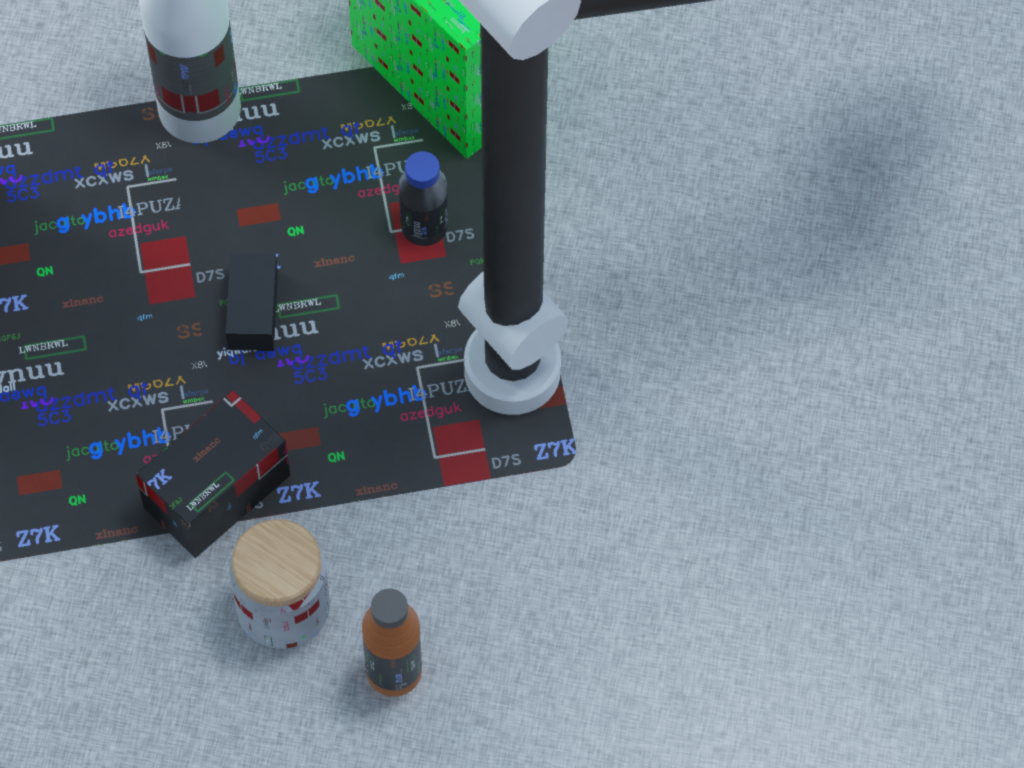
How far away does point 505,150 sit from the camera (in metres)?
2.504

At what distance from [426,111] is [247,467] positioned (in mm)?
416

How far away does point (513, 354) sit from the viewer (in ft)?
9.113

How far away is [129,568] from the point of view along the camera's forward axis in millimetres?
2831

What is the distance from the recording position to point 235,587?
2729mm

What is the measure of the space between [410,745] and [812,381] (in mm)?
490

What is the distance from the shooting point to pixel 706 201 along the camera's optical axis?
2.991 metres

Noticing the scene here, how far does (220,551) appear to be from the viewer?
2839mm

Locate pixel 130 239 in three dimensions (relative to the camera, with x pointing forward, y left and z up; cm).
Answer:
(296.9, 34.5, 13.1)

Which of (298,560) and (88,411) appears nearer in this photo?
(298,560)

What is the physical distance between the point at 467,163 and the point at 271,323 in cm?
25.2

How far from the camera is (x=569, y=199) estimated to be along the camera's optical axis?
2.991 meters

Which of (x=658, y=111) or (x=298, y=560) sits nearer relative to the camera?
(x=298, y=560)

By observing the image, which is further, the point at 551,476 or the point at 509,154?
the point at 551,476

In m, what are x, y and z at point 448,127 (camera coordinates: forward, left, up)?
(2.992, 0.058, 0.234)

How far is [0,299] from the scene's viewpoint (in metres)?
2.942

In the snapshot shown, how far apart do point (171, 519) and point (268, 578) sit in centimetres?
13.4
